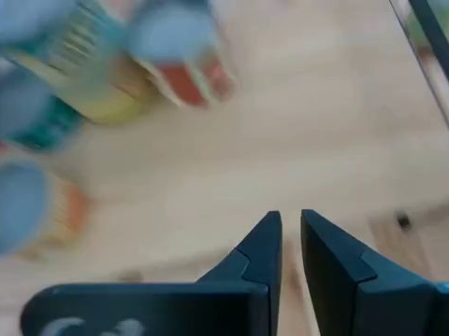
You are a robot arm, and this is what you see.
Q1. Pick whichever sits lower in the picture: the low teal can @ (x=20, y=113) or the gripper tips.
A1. The gripper tips.

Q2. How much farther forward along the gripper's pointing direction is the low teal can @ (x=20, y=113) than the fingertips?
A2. Around 0.122m.

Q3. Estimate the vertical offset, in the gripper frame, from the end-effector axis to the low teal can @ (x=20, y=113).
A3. Up 0.021m.

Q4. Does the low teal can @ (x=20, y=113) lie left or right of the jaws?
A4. Left.

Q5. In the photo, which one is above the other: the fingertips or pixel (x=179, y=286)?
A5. The fingertips.

